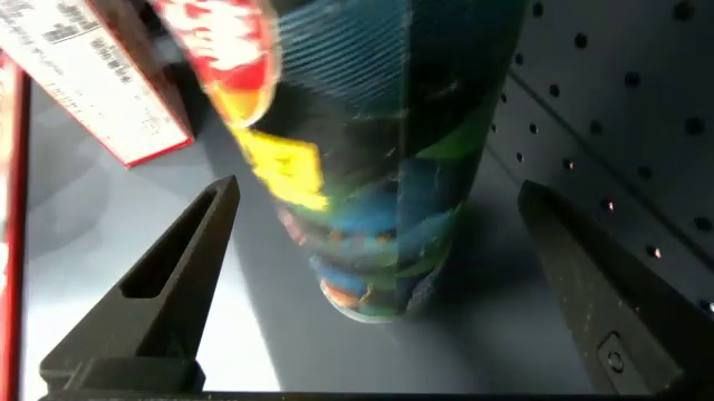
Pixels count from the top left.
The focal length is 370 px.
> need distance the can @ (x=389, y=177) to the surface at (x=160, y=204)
8.4 in.
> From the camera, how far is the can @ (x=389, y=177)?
3.0 in.
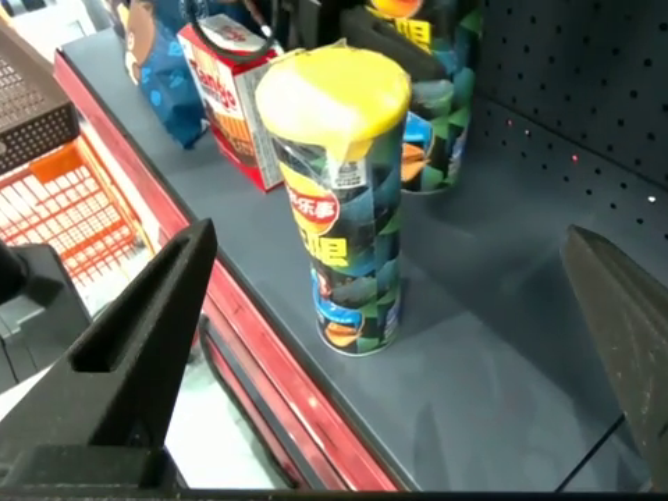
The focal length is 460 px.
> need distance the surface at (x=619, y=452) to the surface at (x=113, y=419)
13.2 in.
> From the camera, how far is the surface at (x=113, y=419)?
2.8 in.
